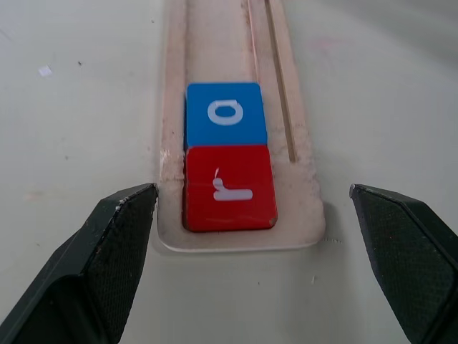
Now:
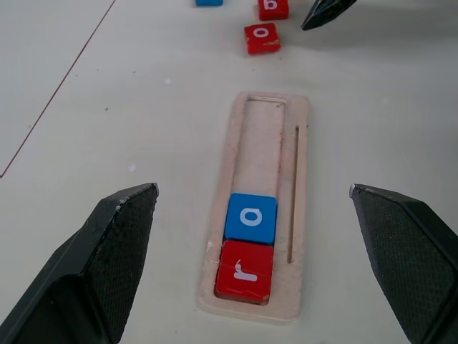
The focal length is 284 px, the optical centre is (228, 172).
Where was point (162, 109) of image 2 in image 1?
out of view
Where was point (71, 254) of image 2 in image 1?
on the gripper
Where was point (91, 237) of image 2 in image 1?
on the gripper
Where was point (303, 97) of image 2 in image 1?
out of view
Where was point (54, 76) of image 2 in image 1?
out of view
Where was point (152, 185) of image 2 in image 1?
on the gripper
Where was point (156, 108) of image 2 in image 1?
out of view
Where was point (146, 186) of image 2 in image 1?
on the gripper
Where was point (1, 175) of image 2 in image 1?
out of view
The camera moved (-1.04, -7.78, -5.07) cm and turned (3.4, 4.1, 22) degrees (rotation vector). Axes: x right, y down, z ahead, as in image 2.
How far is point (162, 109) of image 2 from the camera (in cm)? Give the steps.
Match in image 1: out of view, so can't triangulate
Depth by eye ≈ 23.9 cm
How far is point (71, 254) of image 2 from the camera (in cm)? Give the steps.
Match in image 1: it moves with the camera, so can't triangulate
Depth by eye ≈ 6.2 cm
